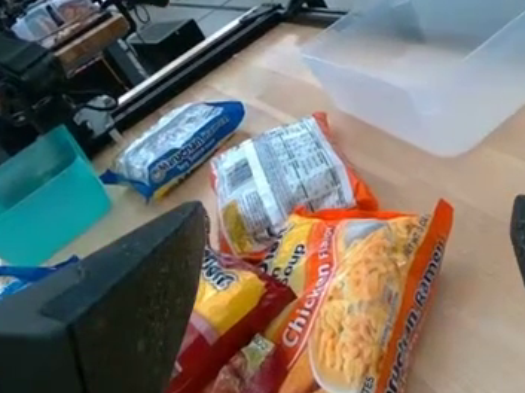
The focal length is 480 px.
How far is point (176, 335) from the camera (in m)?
0.092
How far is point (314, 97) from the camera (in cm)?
51.2
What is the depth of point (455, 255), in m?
0.271
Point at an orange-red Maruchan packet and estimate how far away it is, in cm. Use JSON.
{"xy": [357, 258], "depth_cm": 23.8}
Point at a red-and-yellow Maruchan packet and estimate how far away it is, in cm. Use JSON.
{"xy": [284, 170], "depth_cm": 34.5}
